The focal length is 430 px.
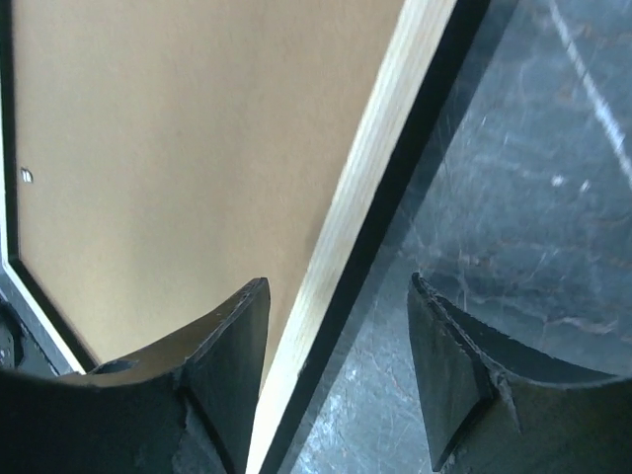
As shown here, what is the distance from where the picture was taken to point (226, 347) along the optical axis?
0.307 feet

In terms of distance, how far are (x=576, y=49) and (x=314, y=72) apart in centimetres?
8.3

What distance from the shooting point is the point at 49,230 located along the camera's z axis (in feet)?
1.142

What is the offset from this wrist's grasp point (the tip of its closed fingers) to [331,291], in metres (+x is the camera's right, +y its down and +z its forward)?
(-0.002, 0.003, 0.007)

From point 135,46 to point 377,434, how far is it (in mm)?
221

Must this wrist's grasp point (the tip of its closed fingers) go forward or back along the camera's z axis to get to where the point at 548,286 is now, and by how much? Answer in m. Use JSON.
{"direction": "back", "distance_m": 0.024}

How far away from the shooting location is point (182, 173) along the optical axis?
0.716 ft

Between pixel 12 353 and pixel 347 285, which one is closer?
pixel 347 285

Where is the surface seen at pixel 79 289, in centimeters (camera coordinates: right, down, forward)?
(-18.0, 4.0, 33.6)

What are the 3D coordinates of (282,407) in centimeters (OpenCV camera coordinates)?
(-1.4, 7.4, 18.7)

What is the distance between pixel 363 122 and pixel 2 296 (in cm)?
54.8

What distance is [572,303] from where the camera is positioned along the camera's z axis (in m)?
0.122

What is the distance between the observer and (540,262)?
12.5 cm

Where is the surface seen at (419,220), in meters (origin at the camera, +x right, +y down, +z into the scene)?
(0.037, -0.006, 0.149)

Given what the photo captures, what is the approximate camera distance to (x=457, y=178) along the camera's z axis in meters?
0.137

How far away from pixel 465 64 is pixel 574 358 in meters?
0.096

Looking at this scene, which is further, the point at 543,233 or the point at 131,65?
the point at 131,65

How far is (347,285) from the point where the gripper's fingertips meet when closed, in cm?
1.5

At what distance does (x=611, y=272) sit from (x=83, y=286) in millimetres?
336

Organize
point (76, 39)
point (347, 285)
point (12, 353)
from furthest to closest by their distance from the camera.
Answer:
point (12, 353) > point (76, 39) > point (347, 285)

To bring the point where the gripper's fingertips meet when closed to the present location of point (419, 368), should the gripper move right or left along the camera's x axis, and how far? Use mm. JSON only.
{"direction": "right", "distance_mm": 22}

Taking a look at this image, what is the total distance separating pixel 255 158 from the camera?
0.596 ft

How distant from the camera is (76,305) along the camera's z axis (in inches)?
13.59

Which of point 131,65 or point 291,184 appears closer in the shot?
point 291,184

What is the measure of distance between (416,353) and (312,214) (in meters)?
0.067

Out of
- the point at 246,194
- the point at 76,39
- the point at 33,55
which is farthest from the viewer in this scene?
the point at 33,55

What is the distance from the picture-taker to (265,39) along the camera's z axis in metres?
0.166
